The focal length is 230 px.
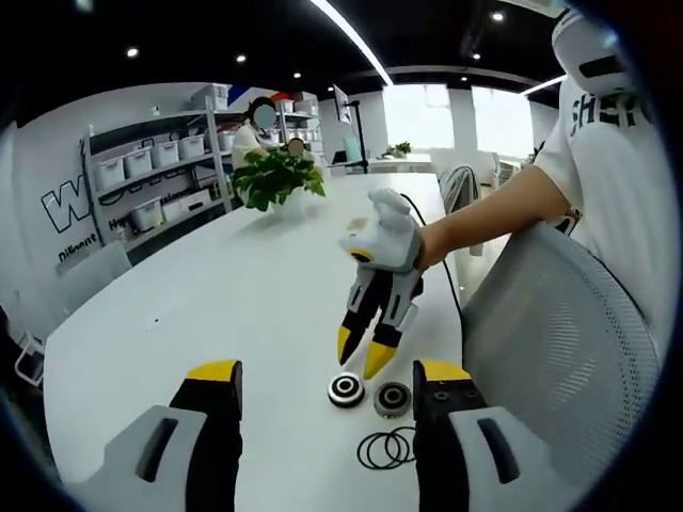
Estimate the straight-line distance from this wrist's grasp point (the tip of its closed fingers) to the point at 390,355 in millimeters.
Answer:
135

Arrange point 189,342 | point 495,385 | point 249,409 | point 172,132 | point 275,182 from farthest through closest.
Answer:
point 172,132 → point 275,182 → point 189,342 → point 249,409 → point 495,385

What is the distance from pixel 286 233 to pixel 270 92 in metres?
4.16

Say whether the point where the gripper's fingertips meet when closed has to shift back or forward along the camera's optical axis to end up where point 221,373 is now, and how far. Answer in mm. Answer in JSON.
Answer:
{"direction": "back", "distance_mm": 29}

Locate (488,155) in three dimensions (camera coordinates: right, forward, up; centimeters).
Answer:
(360.8, 407.6, 250.4)

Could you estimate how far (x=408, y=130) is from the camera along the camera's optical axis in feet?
15.07

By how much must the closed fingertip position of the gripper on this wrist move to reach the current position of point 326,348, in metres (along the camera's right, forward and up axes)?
(-0.019, 0.195, -0.069)

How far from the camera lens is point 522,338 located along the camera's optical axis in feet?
0.60

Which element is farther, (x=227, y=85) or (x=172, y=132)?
(x=227, y=85)

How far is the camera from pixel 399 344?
11.74 inches

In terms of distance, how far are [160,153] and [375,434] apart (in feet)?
7.97

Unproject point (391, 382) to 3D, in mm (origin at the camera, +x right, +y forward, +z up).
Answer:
(62, 227, -140)

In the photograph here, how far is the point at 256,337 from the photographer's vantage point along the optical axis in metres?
0.34

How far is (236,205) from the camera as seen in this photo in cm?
250.1

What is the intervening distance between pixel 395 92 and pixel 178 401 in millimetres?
6057

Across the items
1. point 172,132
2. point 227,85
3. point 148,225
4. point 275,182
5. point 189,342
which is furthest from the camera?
point 227,85

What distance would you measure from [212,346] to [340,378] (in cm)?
23.2

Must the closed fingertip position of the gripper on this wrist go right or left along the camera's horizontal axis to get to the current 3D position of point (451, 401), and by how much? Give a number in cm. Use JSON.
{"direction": "right", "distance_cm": 4.0}

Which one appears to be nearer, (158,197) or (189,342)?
(189,342)

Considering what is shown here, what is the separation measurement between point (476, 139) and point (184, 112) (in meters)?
5.63

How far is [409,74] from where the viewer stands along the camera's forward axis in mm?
3787

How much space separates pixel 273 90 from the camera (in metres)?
3.34

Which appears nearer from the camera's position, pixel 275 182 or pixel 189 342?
pixel 189 342

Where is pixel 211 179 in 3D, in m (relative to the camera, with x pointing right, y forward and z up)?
(-1.646, 2.517, 1.058)

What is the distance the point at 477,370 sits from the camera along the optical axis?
23.4 centimetres

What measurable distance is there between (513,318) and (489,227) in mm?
124

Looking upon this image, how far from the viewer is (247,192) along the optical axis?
31.99 inches
